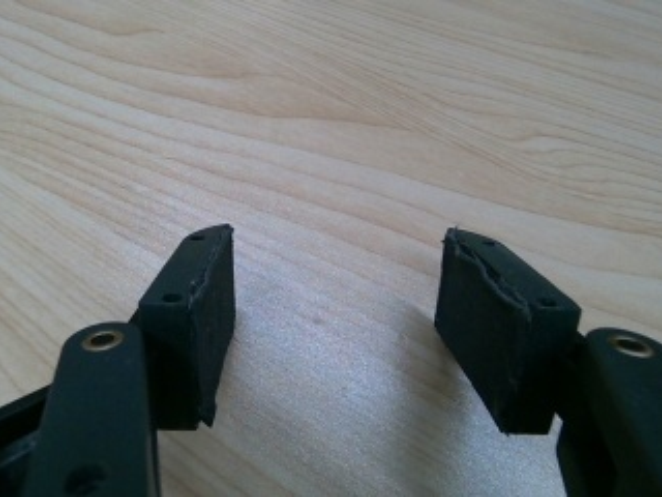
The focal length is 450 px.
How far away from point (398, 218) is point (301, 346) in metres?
0.05

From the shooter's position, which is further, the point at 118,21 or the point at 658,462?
the point at 118,21

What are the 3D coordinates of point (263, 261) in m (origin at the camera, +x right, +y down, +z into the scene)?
(-0.018, 0.003, 0.117)

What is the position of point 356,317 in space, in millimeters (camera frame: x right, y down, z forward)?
(6, 17, 110)

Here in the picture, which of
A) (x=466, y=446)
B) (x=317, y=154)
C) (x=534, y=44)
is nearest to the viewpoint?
(x=466, y=446)

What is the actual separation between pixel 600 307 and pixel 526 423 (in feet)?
0.20

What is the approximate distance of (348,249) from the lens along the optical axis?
122 mm

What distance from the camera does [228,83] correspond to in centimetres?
16.0

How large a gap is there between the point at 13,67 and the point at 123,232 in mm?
92

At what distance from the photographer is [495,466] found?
3.69 inches

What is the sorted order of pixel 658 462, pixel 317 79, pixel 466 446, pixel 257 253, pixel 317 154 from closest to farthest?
pixel 658 462 → pixel 466 446 → pixel 257 253 → pixel 317 154 → pixel 317 79

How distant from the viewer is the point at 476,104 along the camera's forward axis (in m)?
0.17

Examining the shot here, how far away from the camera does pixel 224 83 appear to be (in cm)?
16.0

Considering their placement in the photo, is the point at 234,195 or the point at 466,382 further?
the point at 234,195

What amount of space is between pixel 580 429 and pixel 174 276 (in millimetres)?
64

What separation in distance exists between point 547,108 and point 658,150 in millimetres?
38

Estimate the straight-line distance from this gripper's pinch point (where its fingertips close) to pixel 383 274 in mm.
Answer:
14

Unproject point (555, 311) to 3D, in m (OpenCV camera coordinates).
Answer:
(0.032, 0.009, 0.066)

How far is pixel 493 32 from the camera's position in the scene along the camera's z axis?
0.654 ft

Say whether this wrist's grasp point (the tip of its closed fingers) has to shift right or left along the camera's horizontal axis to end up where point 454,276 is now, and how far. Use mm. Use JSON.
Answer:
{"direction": "right", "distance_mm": 22}

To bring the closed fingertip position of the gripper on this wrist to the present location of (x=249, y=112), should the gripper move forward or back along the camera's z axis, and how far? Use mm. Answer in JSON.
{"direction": "forward", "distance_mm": 38}

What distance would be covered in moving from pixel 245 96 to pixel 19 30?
9.8cm

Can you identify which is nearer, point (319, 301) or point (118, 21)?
point (319, 301)

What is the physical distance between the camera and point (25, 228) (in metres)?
0.12

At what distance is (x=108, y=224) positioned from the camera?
0.12 m

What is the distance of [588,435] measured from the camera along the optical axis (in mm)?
63

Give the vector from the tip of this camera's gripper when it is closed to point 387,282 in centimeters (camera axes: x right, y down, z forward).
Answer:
(1.3, 0.2, 0.5)
